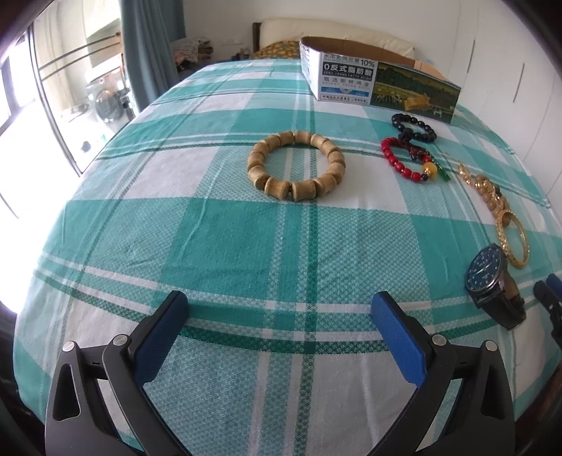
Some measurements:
Operator: need distance the surface at <202, 85> to the surface at <202, 401>
Answer in millimeters. Reply in plain English.
Robot: It comes to 495 mm.
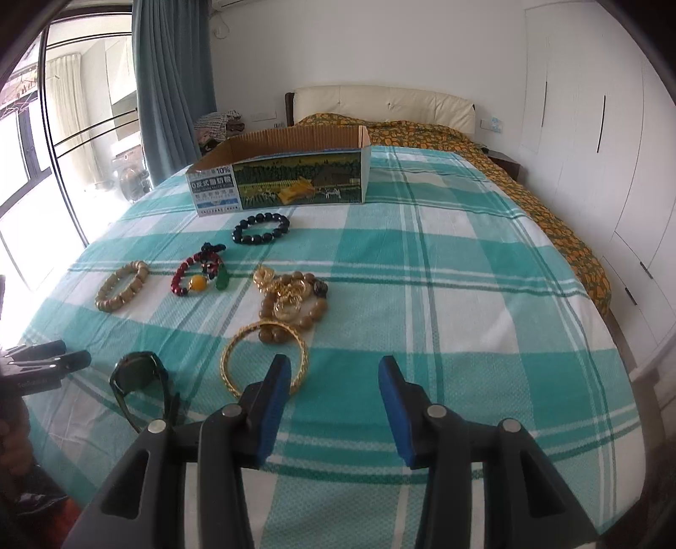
Operator: need distance the surface at <119, 255> to the surface at <357, 358>
Answer in millimeters. Reply in plain English.
Robot: It comes to 416 mm.
